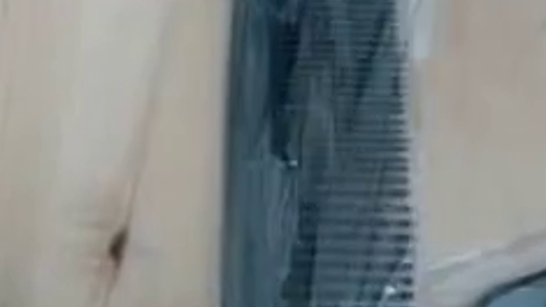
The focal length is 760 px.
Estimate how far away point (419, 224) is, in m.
0.088
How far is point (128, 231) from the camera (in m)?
0.091
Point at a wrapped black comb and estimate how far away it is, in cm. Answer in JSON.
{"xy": [319, 147], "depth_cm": 9.0}
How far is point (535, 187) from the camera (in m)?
0.088
